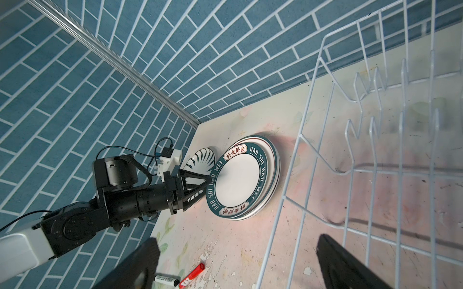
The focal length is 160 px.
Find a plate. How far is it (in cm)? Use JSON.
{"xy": [240, 171], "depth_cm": 42.5}
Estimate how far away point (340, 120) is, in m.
0.327
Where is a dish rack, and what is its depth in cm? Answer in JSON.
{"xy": [369, 87], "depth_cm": 31.6}
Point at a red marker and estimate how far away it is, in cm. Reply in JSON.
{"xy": [200, 268], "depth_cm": 36.9}
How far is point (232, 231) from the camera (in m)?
0.370
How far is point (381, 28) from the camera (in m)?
0.247
